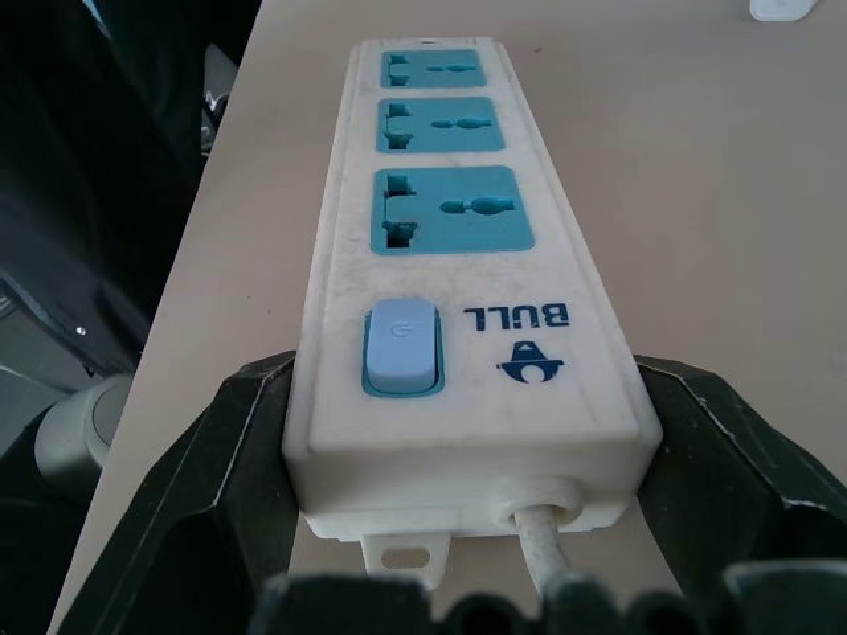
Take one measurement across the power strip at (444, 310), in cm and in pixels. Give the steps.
Actual span: about 5.5 cm
Endpoints: (307, 288), (625, 340)
Span in pixels = sqrt((625 - 307)^2 + (340 - 288)^2) = 322 px
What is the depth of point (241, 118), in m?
0.258
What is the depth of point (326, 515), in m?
0.082
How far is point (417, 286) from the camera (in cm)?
9.3
